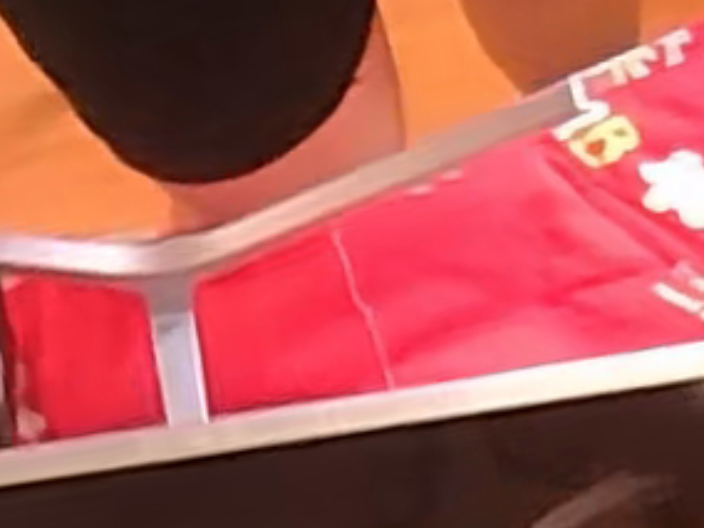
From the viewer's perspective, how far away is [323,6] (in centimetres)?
73.6

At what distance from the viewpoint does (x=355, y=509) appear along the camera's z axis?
3.189 feet

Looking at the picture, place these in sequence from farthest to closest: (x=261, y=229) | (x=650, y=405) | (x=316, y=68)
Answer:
1. (x=650, y=405)
2. (x=316, y=68)
3. (x=261, y=229)

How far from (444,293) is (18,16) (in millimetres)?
243

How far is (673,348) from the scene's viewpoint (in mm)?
782

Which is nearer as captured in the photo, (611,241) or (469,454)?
(611,241)

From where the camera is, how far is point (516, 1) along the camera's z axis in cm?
100.3

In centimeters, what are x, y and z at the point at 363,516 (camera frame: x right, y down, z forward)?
(0.6, 15.1, 97.4)

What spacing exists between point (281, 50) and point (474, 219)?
0.138 meters

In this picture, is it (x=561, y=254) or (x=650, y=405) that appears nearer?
(x=561, y=254)

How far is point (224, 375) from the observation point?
74.1 cm

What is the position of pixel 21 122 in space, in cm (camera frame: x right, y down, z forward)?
(-29.5, -12.6, 143.1)

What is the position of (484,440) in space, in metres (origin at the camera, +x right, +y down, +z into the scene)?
(0.078, 0.103, 0.960)

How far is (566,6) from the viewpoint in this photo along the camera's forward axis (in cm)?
96.8

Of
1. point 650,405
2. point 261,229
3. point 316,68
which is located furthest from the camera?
point 650,405

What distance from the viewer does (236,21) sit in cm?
72.3

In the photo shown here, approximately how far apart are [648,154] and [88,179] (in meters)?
0.699

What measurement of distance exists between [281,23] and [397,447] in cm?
32.7

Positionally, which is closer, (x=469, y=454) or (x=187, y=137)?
(x=187, y=137)

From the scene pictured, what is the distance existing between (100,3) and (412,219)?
0.191m

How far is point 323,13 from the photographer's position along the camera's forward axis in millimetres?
738

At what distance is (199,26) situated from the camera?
0.718 m

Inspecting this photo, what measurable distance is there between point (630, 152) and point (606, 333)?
10.3cm
